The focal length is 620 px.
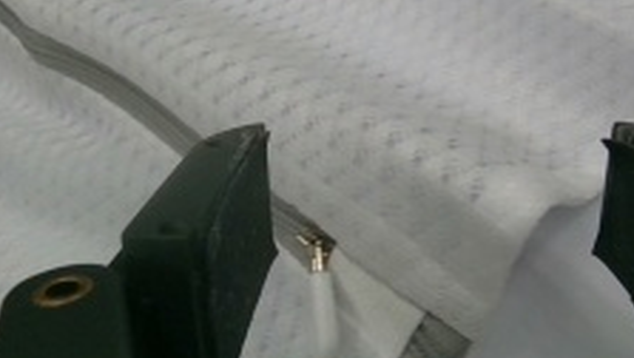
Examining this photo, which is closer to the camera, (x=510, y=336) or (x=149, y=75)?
(x=510, y=336)

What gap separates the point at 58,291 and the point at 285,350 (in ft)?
0.259

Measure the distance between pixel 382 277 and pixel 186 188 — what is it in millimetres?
70

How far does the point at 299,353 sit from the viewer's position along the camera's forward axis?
0.143 metres

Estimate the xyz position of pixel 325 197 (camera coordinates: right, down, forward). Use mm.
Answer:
(2, 4, 146)

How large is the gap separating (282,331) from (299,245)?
0.020 m

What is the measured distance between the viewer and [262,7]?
7.64 inches

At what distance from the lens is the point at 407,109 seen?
0.153 m

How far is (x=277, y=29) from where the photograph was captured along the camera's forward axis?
18.7cm

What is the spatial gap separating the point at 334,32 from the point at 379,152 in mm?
57

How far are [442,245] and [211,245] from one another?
7.0cm

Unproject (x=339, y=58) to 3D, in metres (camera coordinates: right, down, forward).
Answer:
(0.007, -0.034, 0.174)

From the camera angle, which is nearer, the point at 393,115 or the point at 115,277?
the point at 115,277

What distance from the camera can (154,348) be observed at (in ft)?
0.246

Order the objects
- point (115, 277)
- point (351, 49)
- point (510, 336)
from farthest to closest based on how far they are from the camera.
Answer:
point (351, 49)
point (510, 336)
point (115, 277)

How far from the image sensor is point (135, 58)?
0.178m

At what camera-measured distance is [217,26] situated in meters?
0.182

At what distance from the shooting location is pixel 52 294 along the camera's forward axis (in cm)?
7.3

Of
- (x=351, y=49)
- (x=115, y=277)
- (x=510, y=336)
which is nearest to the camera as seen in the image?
(x=115, y=277)

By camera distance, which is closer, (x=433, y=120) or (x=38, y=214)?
(x=433, y=120)

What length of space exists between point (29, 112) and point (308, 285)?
0.113m

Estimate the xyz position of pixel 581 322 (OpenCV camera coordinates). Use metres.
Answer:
(0.056, 0.031, 0.127)

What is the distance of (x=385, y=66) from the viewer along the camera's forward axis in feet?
0.554
